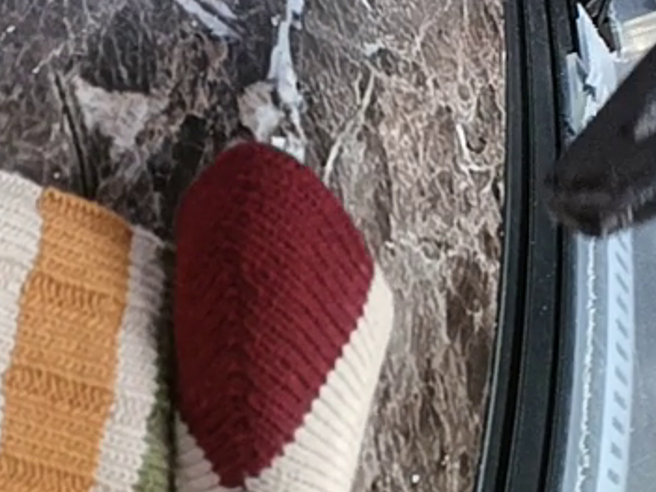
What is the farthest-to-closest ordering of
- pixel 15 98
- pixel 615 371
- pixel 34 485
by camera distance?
pixel 615 371 → pixel 15 98 → pixel 34 485

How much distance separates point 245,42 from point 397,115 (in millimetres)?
51

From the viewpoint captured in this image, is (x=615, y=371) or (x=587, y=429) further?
(x=615, y=371)

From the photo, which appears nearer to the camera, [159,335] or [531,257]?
[159,335]

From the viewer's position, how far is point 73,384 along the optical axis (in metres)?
0.076

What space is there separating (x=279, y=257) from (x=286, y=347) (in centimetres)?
1.1

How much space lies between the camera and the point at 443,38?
202 millimetres

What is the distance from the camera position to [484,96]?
0.704 ft

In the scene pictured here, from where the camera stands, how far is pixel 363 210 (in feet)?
0.486

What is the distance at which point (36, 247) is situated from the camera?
77 millimetres

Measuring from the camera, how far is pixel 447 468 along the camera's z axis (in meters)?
0.155

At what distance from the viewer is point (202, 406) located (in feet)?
0.263

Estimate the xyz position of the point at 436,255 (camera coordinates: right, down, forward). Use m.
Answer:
(0.029, 0.002, 0.168)

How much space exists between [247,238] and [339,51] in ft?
0.300

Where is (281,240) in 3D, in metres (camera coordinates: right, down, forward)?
(-0.006, -0.001, 0.080)

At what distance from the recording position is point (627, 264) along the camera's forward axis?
0.290 meters

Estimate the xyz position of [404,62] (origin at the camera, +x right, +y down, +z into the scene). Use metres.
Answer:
(0.023, -0.052, 0.179)

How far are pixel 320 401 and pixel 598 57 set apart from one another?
33.4 cm

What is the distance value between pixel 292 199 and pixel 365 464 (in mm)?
74

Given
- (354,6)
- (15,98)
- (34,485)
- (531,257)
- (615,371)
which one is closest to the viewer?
(34,485)

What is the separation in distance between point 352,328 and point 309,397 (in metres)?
0.011

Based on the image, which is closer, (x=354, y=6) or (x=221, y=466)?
(x=221, y=466)

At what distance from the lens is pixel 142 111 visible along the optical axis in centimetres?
10.8
